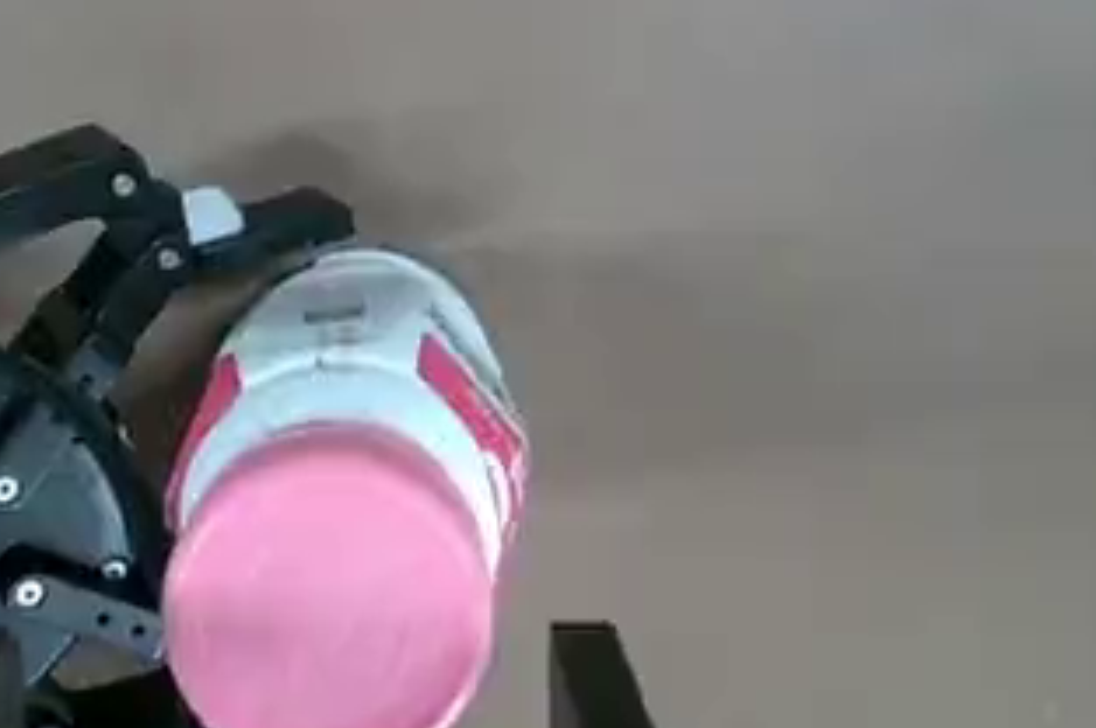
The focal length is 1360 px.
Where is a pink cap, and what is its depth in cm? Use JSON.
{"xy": [330, 596], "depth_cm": 15.9}
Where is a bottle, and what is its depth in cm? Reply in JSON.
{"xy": [351, 463], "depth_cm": 16.2}
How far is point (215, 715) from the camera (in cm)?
15.7
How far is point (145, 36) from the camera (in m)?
0.356
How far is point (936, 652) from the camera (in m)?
0.350
